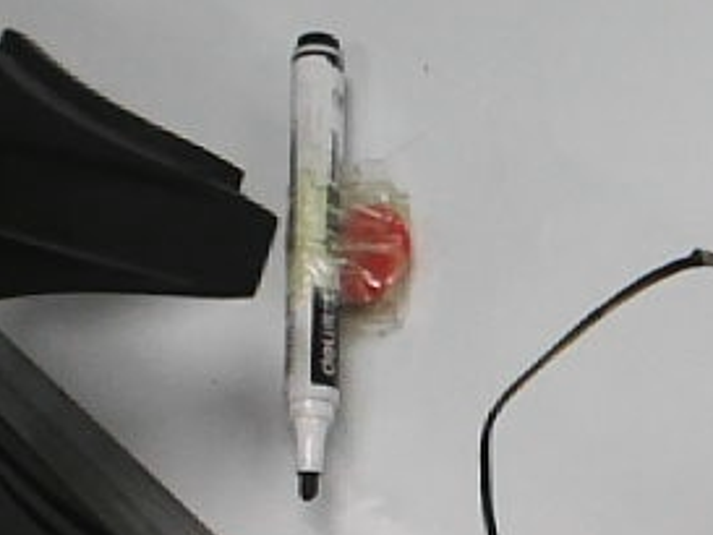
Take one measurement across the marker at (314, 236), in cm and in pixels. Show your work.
True size ≈ 13.6 cm
Opposite edges: (309, 499), (318, 35)
Apparent size = √((318 - 309)² + (499 - 35)²) = 464 px
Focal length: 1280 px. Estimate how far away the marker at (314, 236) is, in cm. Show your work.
Depth = focal length · true size / apparent size = 1280 · 13.6 / 464 = 37.5 cm
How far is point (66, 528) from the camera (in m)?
0.423
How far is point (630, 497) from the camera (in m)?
0.322
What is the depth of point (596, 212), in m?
0.345
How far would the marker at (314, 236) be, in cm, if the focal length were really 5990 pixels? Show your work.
Depth = focal length · true size / apparent size = 5990 · 13.6 / 464 = 175.6 cm
